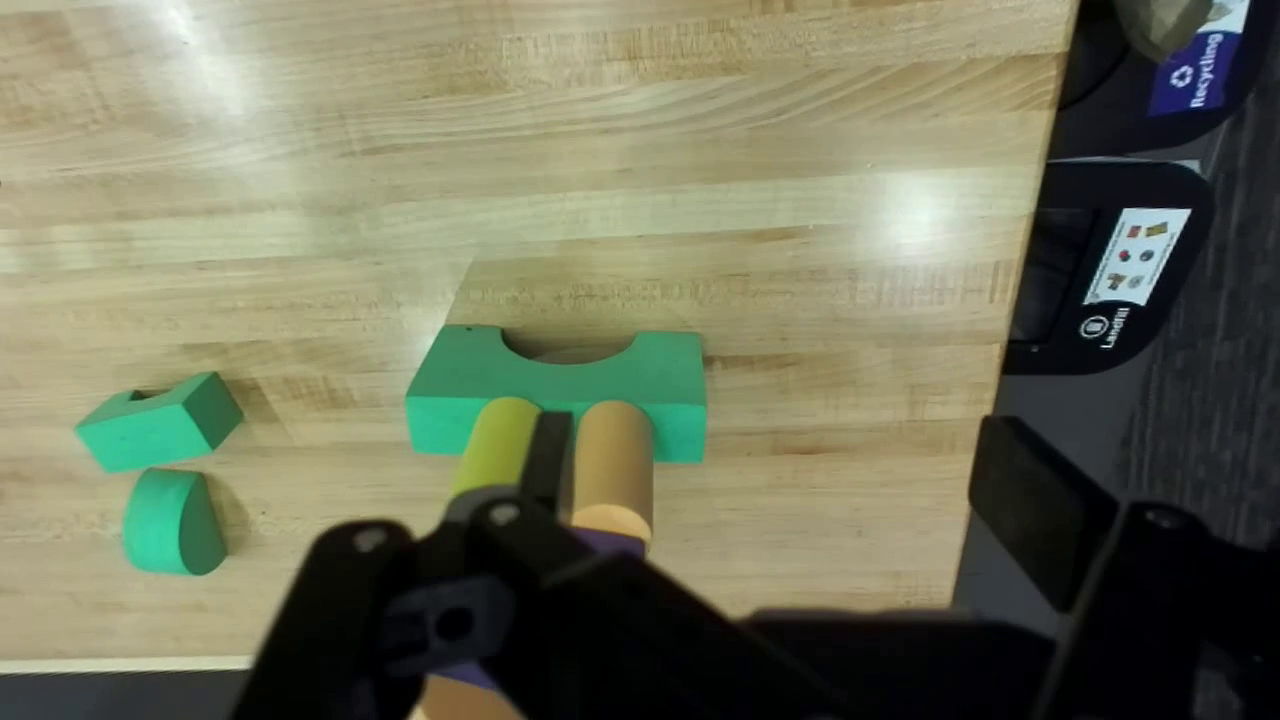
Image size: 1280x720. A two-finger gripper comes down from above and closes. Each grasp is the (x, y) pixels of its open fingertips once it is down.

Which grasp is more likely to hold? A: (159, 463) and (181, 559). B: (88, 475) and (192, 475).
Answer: A

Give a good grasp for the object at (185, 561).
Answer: [[124, 491], [239, 562]]

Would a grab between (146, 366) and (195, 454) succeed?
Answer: Yes

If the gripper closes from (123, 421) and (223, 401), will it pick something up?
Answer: No

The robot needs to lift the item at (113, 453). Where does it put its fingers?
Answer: [[150, 354], [212, 459]]

